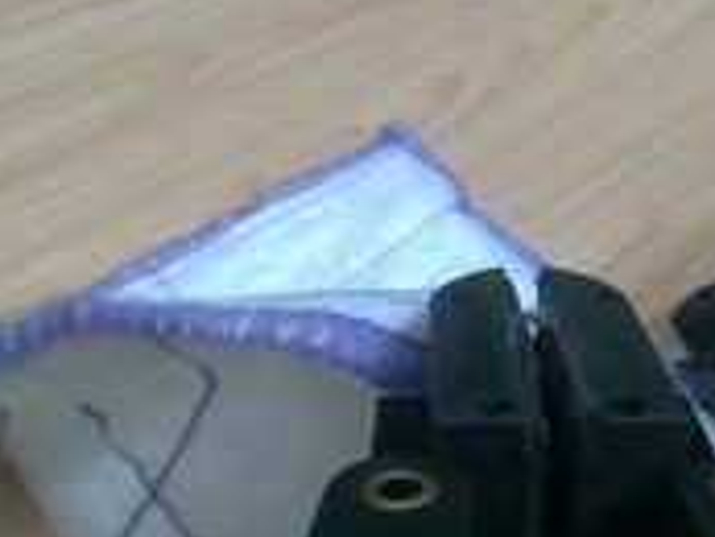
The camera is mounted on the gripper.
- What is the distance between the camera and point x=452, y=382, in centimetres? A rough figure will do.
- Approximately 8 centimetres.
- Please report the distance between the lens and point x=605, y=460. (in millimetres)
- Approximately 75 millimetres.
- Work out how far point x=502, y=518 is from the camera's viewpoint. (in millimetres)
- Approximately 77 millimetres.
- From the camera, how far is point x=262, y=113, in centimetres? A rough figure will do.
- Approximately 31 centimetres.
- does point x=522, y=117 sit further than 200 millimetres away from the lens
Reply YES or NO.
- YES.
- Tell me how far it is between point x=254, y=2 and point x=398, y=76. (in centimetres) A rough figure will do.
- Approximately 7 centimetres.
